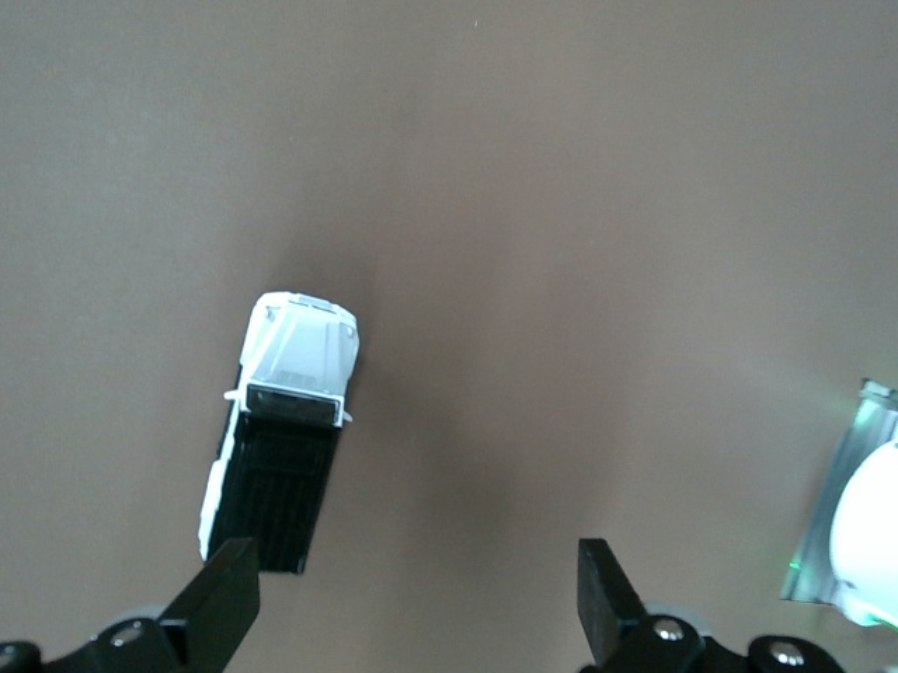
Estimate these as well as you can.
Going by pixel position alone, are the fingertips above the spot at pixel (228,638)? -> yes
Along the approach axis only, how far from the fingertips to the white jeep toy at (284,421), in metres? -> 0.065 m
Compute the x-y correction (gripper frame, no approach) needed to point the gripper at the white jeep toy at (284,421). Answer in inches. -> 2.4 in to the left, then 0.9 in up
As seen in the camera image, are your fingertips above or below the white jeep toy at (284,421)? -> below
